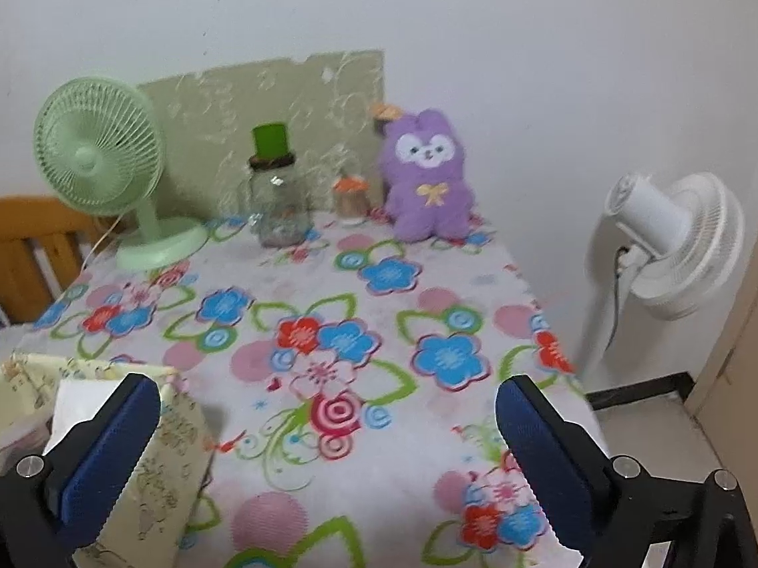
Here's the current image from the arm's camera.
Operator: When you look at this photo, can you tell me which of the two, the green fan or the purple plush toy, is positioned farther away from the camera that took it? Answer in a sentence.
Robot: Ranking the green fan and the purple plush toy by depth, the farther comes out as the purple plush toy.
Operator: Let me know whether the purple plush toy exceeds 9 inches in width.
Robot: no
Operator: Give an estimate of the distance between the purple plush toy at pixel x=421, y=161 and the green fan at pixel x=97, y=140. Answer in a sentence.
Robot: From the purple plush toy at pixel x=421, y=161 to the green fan at pixel x=97, y=140 it is 18.4 inches.
